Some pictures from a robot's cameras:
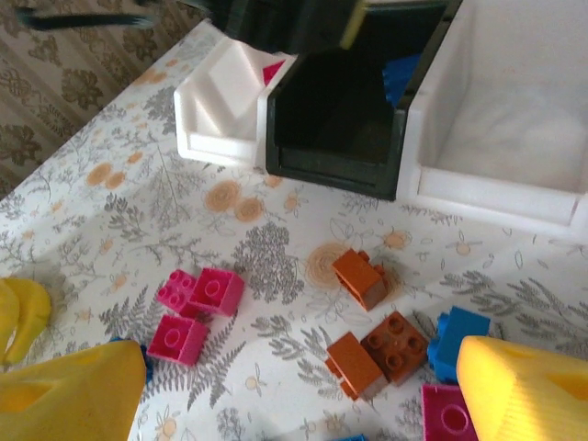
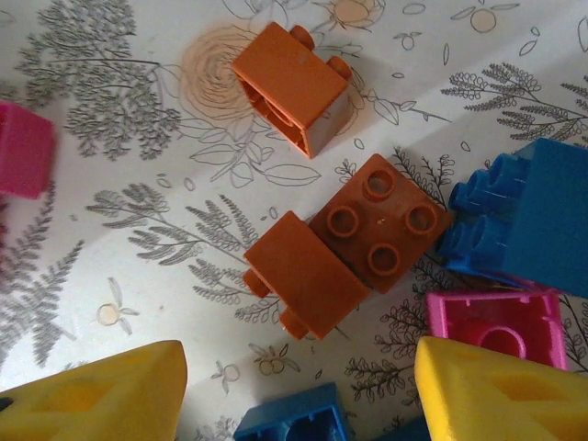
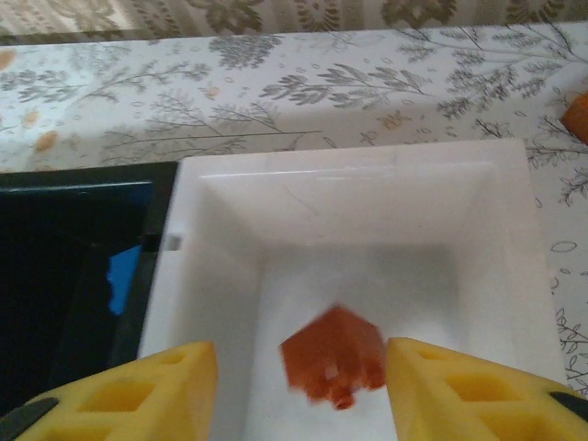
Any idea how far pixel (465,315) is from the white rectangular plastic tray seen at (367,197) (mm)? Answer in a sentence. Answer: The distance is about 69 mm.
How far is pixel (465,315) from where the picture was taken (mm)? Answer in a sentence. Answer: That's 153 mm.
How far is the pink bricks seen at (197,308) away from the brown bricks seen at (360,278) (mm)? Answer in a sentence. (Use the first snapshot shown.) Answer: That's roughly 137 mm.
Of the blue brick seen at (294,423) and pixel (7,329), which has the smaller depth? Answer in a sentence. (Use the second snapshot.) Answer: I'd say the blue brick seen at (294,423).
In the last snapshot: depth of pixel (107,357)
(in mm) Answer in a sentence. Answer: I'd say 200 mm.
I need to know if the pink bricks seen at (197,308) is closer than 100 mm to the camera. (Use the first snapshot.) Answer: no
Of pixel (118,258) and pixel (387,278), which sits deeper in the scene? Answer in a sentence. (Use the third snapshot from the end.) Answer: Pixel (118,258) is further away.
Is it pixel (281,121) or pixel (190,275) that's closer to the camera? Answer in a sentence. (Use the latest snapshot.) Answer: That would be pixel (190,275).
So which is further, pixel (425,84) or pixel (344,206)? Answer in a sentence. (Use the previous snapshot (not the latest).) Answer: I'd go with pixel (425,84).
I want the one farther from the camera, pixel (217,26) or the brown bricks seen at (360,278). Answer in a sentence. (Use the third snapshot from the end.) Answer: The brown bricks seen at (360,278) are the farther one.
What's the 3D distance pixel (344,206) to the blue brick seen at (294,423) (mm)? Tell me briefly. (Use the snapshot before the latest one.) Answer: Around 66 mm.
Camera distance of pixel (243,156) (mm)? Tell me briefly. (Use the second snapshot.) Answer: Close to 136 mm.
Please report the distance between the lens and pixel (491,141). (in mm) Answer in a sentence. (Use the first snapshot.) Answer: I'd estimate 297 mm.
